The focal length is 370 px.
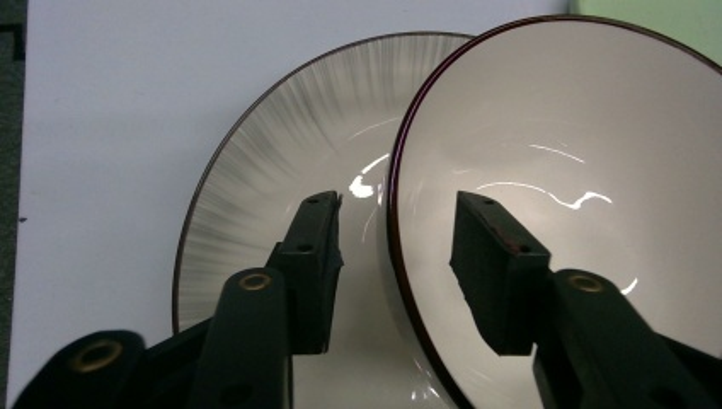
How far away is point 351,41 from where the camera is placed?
17.1cm

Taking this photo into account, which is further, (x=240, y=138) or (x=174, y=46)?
(x=174, y=46)

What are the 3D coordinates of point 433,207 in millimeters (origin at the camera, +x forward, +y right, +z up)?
(147, 29, -1)

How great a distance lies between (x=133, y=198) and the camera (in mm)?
143

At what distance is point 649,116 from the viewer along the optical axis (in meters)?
0.12

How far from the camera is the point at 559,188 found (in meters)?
0.15

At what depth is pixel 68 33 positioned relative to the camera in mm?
156

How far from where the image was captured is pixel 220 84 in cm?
15.9

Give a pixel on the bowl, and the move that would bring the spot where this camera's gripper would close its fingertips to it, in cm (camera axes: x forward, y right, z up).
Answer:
(562, 179), offset (3.1, 7.0, 1.7)

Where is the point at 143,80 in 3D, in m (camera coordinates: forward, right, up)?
(0.155, -0.092, 0.052)

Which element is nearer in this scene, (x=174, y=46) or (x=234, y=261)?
(x=234, y=261)

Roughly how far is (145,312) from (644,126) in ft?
0.60

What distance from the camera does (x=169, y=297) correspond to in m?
0.14

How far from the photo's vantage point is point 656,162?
0.12 m

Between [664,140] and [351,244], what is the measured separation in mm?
111

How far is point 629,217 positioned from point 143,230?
0.18 meters

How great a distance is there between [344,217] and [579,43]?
0.314 feet

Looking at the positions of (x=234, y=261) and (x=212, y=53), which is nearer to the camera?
(x=234, y=261)
